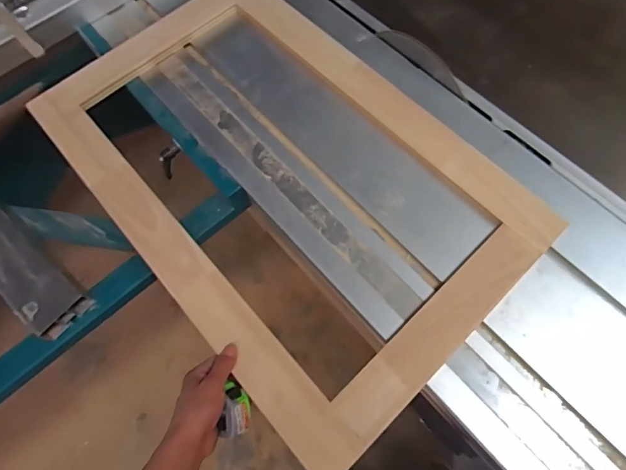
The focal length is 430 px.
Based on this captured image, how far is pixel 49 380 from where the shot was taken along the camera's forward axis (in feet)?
4.59

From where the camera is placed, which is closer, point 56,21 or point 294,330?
point 56,21

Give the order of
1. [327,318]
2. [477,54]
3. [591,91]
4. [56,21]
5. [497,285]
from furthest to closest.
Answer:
[327,318], [56,21], [477,54], [591,91], [497,285]

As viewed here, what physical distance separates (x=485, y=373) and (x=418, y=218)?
24.0 cm

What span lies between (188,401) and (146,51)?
638 millimetres

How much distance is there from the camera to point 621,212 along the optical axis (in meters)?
0.62

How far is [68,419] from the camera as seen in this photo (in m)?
1.44

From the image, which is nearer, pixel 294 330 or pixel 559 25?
pixel 559 25

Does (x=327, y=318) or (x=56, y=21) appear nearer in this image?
(x=56, y=21)

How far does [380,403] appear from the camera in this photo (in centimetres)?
56.6

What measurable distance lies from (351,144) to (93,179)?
0.43 meters

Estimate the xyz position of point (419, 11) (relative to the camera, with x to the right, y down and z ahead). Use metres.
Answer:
(0.213, -0.448, 0.821)

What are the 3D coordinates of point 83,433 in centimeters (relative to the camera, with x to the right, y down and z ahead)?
(-68.4, 59.4, 145.3)

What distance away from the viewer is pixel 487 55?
0.75 m

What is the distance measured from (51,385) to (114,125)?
83.2 cm

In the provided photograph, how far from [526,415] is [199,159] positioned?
2.093 ft

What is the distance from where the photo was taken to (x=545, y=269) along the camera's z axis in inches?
23.61

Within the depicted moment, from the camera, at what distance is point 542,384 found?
0.57 meters

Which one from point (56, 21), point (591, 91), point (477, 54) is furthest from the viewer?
point (56, 21)

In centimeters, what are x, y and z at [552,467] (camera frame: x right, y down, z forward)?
(30.0, 29.0, 53.2)

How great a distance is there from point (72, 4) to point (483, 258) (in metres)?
0.89

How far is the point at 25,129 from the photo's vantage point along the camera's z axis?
1186 millimetres

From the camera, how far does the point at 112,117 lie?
1048 millimetres
